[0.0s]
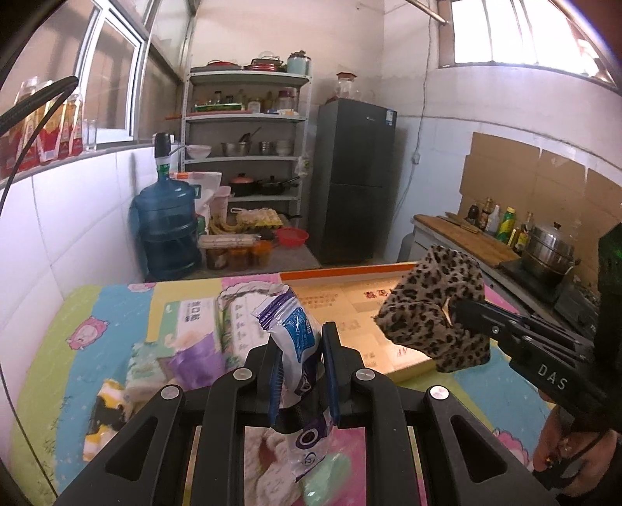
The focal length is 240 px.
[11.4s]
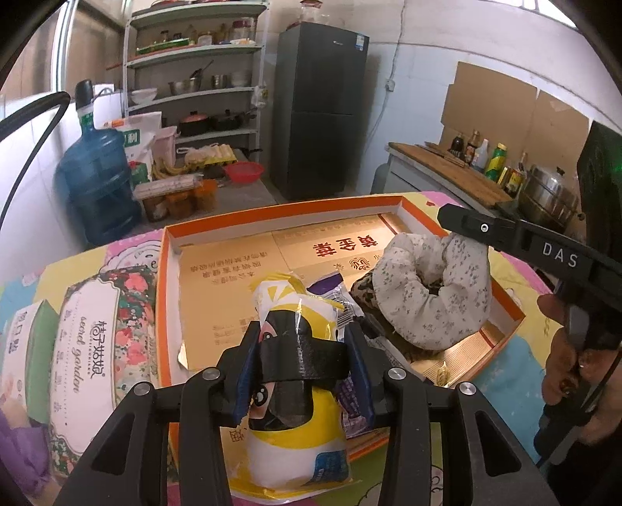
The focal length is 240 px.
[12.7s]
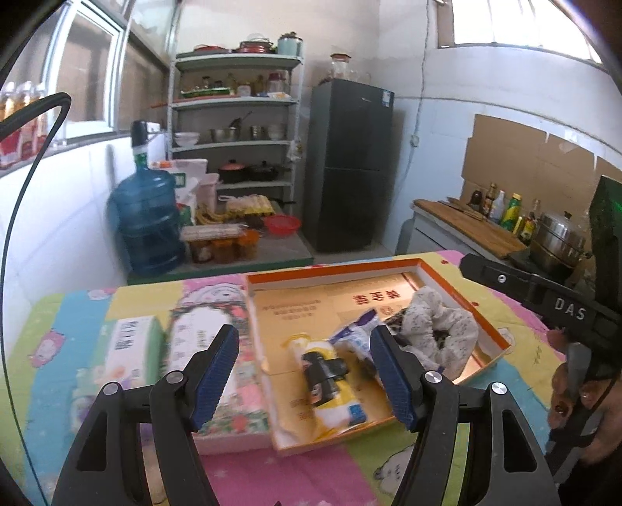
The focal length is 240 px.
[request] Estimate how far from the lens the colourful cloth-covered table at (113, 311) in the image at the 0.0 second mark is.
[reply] 1 ft
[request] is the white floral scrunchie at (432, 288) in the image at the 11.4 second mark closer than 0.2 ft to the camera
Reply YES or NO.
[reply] NO
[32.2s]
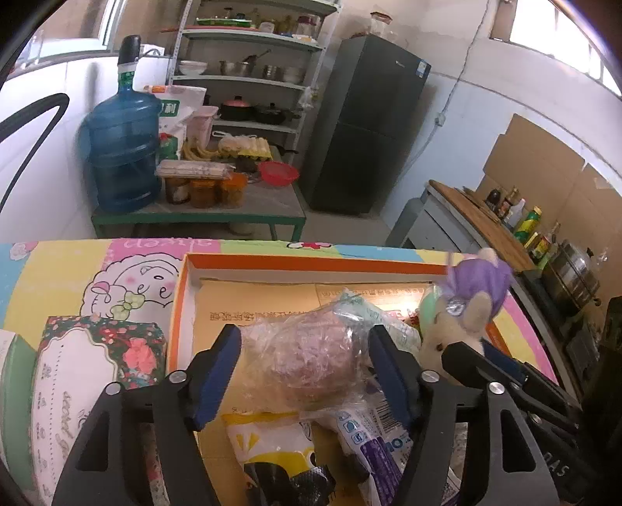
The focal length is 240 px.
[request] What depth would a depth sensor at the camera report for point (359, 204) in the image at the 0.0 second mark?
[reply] 7 ft
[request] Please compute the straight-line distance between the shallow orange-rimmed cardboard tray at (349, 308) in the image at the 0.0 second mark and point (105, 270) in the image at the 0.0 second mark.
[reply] 2 ft
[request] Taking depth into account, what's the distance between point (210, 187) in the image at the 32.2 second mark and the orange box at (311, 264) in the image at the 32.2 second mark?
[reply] 2 ft
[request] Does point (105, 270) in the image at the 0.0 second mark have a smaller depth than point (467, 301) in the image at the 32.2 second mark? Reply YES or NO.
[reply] NO
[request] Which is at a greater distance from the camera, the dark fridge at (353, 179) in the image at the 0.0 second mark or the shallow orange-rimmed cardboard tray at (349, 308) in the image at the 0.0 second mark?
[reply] The dark fridge
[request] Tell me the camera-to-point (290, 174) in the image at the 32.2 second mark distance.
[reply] 3 ft
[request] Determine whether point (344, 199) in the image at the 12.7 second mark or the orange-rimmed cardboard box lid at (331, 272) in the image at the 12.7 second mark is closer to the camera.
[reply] The orange-rimmed cardboard box lid at (331, 272) in the image at the 12.7 second mark
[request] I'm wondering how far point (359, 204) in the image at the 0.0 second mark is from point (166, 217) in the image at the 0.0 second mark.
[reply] 5 ft
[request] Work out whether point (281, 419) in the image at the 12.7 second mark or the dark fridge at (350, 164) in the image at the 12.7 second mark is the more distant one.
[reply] The dark fridge at (350, 164) in the image at the 12.7 second mark
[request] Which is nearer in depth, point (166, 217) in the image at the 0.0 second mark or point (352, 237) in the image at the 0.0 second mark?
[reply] Point (166, 217) in the image at the 0.0 second mark
